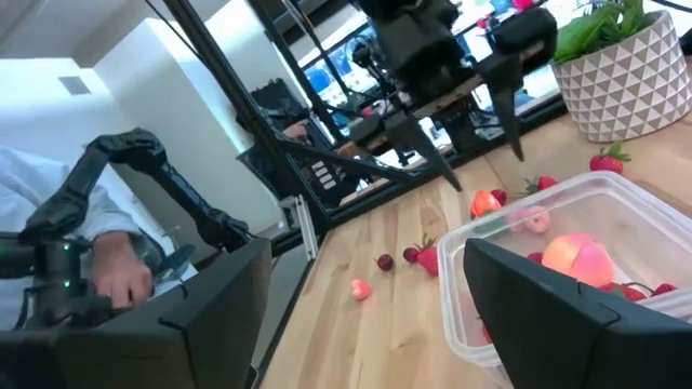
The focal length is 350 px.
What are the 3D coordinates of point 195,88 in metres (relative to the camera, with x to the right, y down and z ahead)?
(-1.568, -1.137, 3.699)

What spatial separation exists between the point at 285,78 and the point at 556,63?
4.010 meters

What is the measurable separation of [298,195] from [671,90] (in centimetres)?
63.5

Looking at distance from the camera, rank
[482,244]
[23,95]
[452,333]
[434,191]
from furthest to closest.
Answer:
[23,95], [434,191], [452,333], [482,244]

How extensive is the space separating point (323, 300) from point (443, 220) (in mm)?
225

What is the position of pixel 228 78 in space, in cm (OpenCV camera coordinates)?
(-22.5, -23.0, 68.7)

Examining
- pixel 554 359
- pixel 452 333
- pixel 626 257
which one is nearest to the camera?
pixel 554 359

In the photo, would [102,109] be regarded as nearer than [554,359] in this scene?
No

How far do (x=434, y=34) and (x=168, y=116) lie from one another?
4150mm

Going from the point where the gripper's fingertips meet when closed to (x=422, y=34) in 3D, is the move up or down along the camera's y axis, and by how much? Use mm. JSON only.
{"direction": "up", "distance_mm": 147}

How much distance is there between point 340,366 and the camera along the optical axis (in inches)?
15.56

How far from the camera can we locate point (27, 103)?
3.291 meters

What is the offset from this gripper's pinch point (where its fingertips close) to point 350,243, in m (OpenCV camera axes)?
(0.003, 0.074, 0.572)

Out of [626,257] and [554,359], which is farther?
[626,257]

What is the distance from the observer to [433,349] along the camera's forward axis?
34.3 cm

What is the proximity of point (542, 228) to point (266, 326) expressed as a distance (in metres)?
0.437

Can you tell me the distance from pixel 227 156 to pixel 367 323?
12.279ft

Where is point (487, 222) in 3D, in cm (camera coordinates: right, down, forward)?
(14.3, 2.6, 34.9)

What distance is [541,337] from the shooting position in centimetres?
7.4

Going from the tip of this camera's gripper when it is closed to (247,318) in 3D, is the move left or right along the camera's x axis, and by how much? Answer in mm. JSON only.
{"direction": "left", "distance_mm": 33}

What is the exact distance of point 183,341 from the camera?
5.5 cm

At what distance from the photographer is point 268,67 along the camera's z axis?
4.167 m

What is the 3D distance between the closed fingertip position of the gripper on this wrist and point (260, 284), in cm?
3.7

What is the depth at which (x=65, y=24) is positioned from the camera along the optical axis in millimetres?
3461

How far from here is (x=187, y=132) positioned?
3865mm

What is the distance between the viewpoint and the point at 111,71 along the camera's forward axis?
148.73 inches
